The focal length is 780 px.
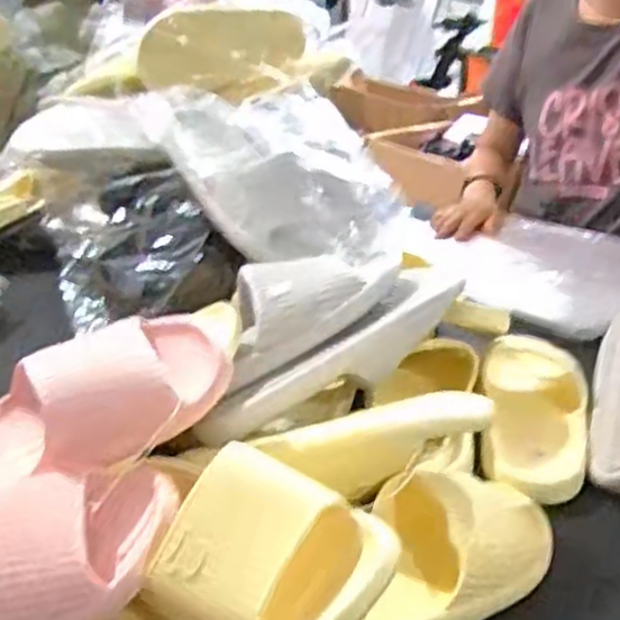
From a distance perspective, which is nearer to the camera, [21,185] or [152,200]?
[152,200]

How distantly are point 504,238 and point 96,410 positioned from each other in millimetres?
806

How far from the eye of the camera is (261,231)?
0.851m

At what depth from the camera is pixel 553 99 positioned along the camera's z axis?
129.8 centimetres

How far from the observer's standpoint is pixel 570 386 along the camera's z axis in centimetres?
74.1

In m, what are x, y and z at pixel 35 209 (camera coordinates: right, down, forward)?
(-0.361, -0.131, 1.058)

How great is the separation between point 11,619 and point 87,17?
1.197 m

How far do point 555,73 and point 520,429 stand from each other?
88.8 centimetres

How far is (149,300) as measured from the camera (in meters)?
0.905

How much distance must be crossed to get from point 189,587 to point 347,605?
9.2 cm

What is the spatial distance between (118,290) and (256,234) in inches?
7.65

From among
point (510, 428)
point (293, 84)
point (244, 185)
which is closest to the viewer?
point (510, 428)

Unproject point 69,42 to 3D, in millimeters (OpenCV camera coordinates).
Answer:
(-410, -456, 1391)

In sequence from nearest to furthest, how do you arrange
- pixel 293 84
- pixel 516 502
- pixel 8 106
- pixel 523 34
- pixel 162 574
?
pixel 162 574
pixel 516 502
pixel 293 84
pixel 8 106
pixel 523 34

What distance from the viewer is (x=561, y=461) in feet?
2.128

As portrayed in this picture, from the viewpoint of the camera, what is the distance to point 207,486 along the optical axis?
447mm

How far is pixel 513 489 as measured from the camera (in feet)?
1.975

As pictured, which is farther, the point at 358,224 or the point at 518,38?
the point at 518,38

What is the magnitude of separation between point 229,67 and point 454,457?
691 mm

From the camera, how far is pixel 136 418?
52.2 centimetres

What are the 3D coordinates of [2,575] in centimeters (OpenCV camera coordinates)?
(-17.4, 15.1, 44.1)

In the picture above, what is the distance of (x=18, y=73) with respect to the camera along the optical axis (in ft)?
4.085

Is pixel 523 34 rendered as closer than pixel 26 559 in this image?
No
